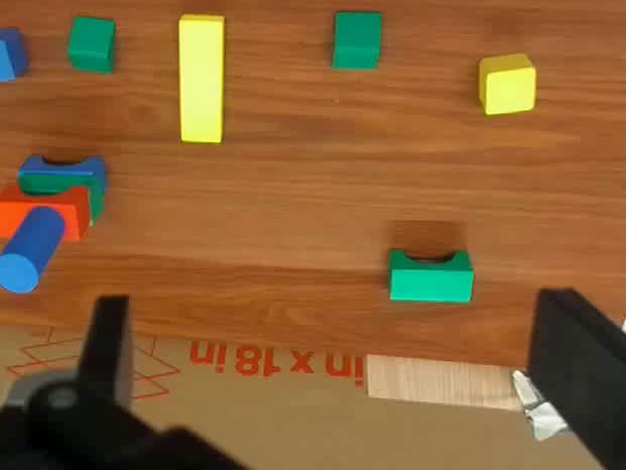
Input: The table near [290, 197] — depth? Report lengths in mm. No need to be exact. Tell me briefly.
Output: The scene depth at the table near [290, 197] is 575mm.
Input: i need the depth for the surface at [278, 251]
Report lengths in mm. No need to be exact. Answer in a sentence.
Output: The estimated depth of the surface at [278, 251] from the camera is 602mm.
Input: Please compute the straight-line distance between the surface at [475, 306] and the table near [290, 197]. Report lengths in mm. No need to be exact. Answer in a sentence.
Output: The distance of the surface at [475, 306] from the table near [290, 197] is about 178mm.
